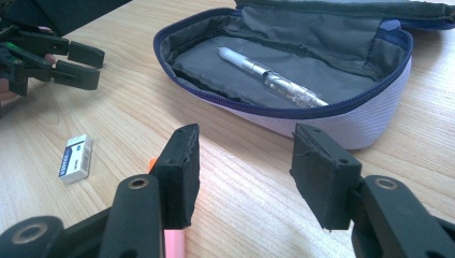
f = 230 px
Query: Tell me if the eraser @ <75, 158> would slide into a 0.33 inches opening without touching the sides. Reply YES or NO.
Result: NO
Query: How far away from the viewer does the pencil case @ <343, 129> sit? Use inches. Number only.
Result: 5.5
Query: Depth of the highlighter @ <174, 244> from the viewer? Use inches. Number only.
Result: 5.0
